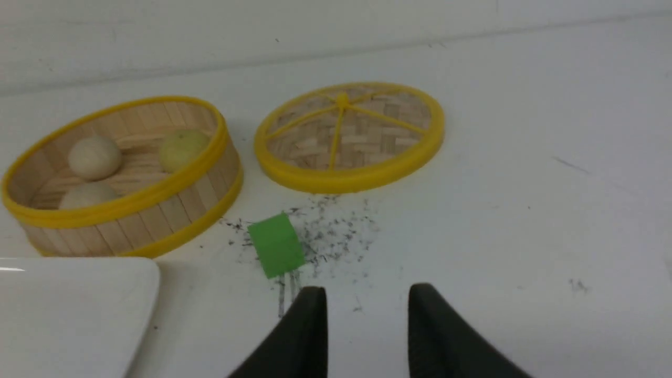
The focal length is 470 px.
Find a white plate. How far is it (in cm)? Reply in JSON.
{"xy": [77, 302], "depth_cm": 40.3}
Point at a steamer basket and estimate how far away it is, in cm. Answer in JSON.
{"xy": [171, 205], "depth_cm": 42.8}
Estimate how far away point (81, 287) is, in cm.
41.5
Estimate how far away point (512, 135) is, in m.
0.513
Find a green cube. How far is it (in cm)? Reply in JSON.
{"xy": [274, 237], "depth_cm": 38.9}
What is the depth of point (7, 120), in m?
0.762
